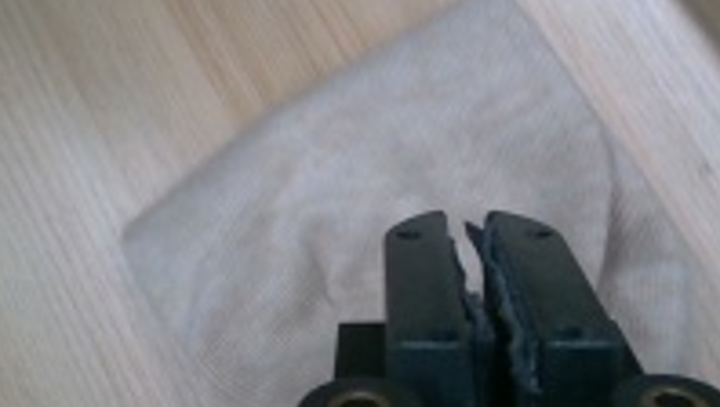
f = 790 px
> what depth is the cloth at (358, 205) at
16.2 cm
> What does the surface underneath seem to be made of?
It seems to be made of light wood, or something with a wood-grain finish.
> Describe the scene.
A greyish-beige piece of fabric lies on a light wood-grain surface. The dark jaws of a gripper reach in from the bottom of the view. The image is rather blurry.
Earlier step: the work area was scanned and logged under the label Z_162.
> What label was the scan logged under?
The scan was logged under the label Z_162.
> What's the z-distance of the surface at (52, 310) from the camera?
16.7 cm
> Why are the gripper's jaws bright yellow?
They aren't yellow; they're dark, almost black.
